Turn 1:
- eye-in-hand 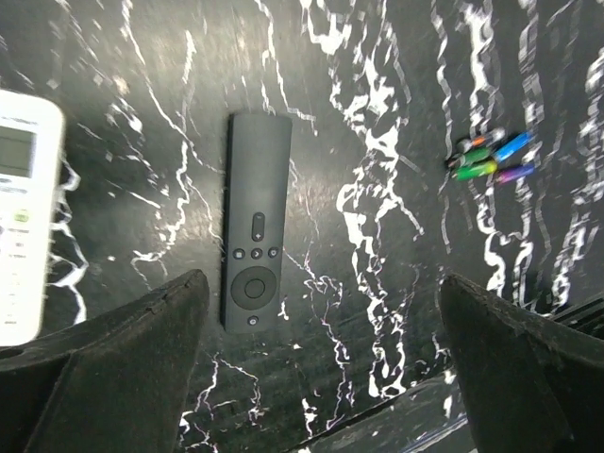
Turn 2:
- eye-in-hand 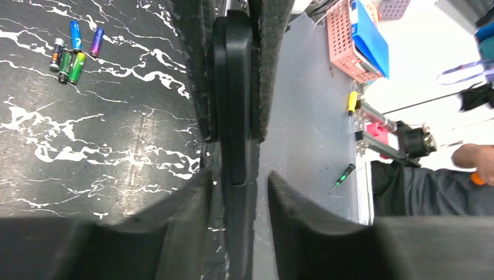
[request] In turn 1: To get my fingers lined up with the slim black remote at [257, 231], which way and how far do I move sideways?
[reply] 4.5 centimetres left
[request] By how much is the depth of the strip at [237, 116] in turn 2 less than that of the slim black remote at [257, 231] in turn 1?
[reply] 18.6 centimetres
